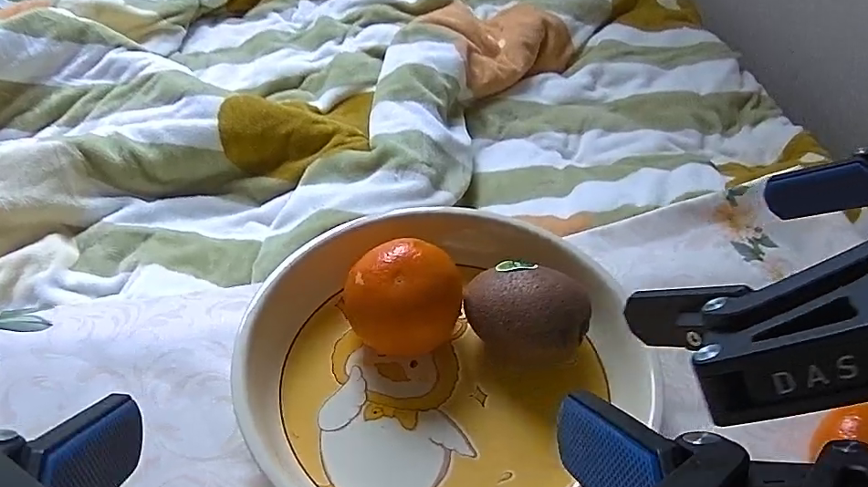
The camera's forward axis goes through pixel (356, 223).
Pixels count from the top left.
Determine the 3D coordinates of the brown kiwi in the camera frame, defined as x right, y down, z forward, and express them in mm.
(81, 31, 302)
